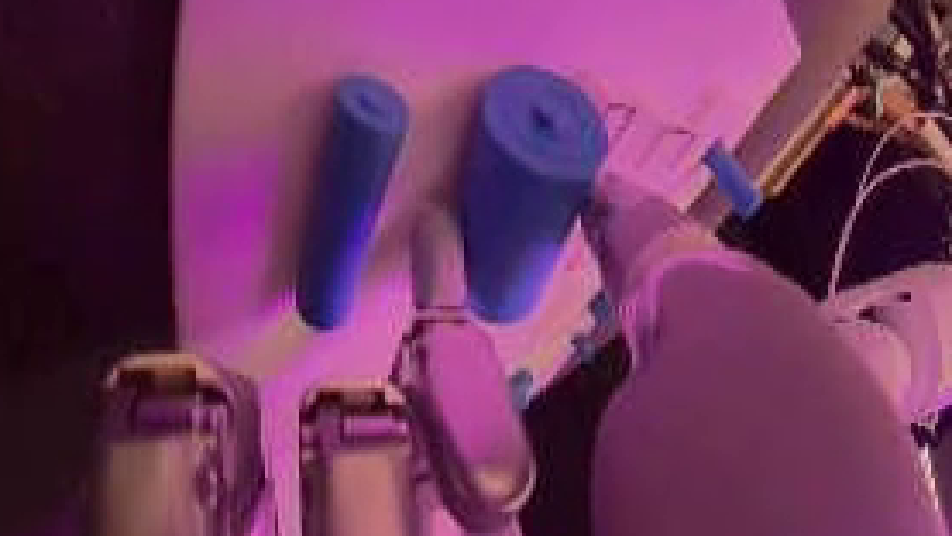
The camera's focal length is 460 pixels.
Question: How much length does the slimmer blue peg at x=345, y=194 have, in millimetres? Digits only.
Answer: 49

